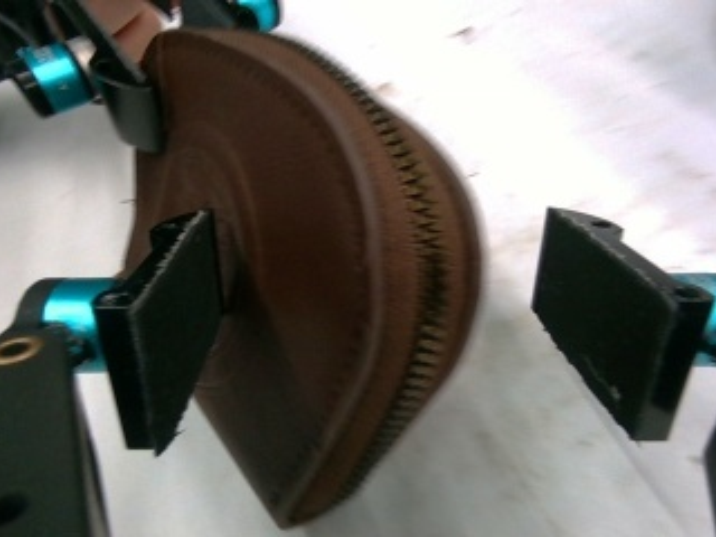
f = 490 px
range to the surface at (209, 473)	12.6 cm
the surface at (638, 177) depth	15.2 cm
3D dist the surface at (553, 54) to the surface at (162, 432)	20.2 cm
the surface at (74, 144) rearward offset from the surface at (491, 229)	9.7 cm
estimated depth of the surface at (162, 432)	7.1 cm
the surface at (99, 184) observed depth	22.0 cm
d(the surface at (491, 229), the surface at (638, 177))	4.8 cm
